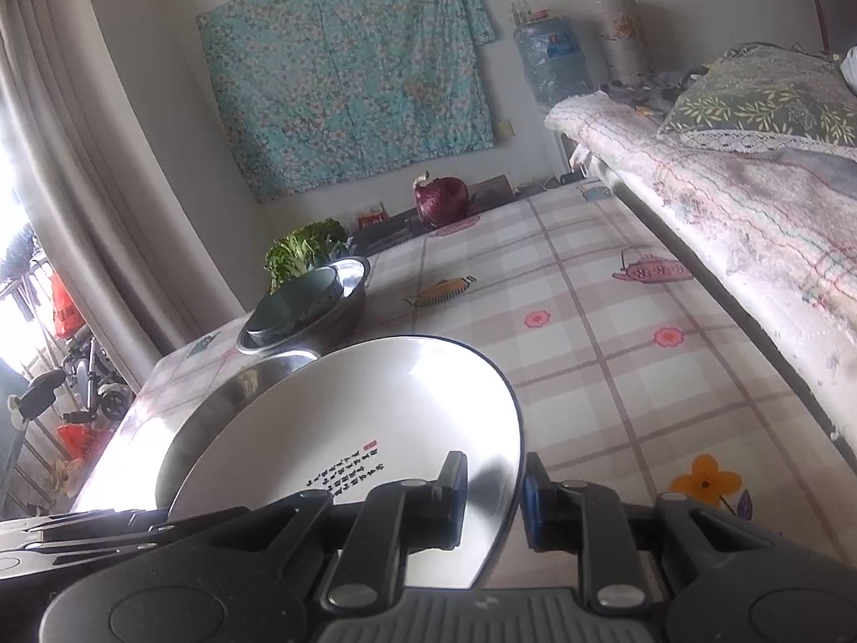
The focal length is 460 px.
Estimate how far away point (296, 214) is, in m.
2.104
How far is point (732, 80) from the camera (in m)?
0.444
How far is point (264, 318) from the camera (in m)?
0.453
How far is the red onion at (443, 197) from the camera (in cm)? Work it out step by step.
Real size ≈ 8.8 cm
Endpoints: (416, 203), (468, 192)
Apparent size = sqrt((468 - 416)^2 + (203 - 192)^2) = 53 px
Depth = focal length * real size / apparent size = 460 * 8.8 / 53 = 76.4 cm
